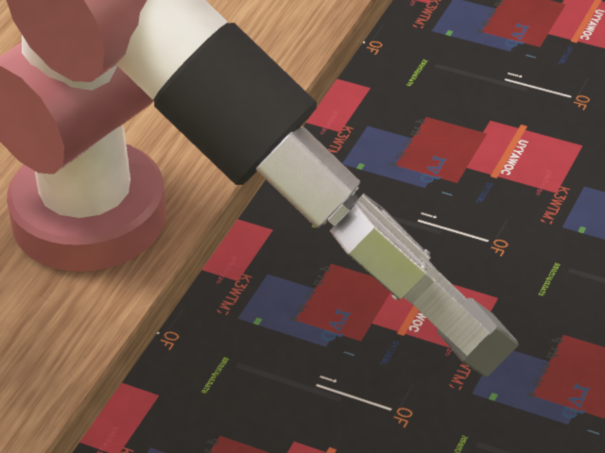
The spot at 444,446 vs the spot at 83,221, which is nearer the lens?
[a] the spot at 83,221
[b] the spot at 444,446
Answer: [a] the spot at 83,221
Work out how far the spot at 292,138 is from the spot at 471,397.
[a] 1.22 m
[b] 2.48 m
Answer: [a] 1.22 m
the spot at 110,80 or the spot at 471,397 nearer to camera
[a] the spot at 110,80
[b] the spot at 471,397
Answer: [a] the spot at 110,80
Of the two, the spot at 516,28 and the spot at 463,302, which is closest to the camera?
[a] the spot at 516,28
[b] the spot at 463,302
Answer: [b] the spot at 463,302
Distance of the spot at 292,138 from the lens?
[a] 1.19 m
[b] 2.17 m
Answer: [a] 1.19 m
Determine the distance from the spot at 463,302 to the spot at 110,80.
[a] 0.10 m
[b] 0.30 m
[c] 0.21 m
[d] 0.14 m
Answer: [b] 0.30 m
